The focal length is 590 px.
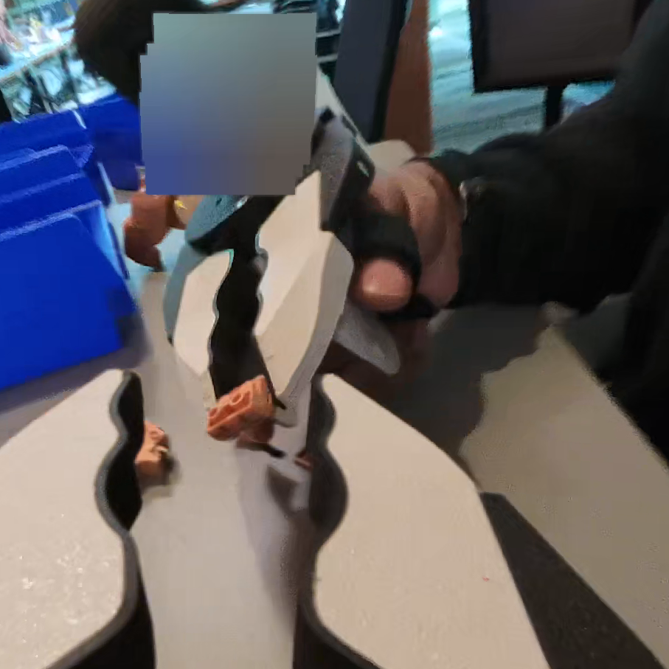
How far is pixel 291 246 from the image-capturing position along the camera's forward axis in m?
0.195

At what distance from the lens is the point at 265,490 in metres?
0.274

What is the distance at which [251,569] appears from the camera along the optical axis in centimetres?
23.5

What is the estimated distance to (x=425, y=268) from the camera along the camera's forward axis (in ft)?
0.939

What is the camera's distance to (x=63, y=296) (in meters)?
0.369

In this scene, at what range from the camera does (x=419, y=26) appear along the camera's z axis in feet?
5.647

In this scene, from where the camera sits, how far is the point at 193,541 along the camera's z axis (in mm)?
251

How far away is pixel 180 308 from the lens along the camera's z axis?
225 millimetres

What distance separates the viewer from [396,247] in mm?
213
